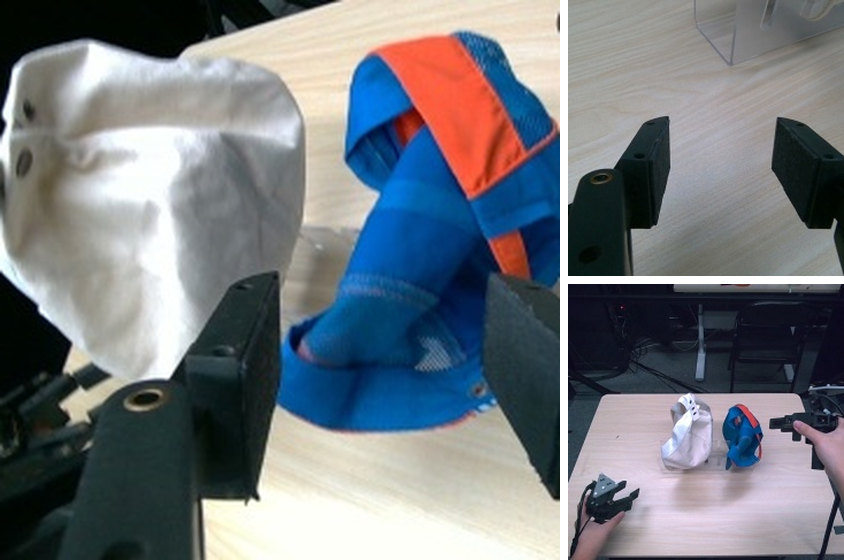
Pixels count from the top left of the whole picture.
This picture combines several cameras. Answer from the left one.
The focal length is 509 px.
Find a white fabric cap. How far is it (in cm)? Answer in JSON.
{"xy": [148, 211], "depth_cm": 24.9}
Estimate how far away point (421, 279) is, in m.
0.207
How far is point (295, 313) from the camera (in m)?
0.435
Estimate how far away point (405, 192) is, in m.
0.207
